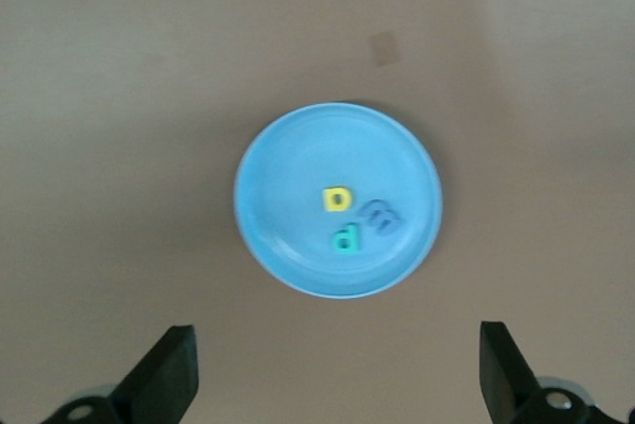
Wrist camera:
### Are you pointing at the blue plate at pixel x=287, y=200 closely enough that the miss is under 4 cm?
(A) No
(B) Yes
(A)

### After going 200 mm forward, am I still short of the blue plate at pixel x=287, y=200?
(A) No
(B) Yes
(B)

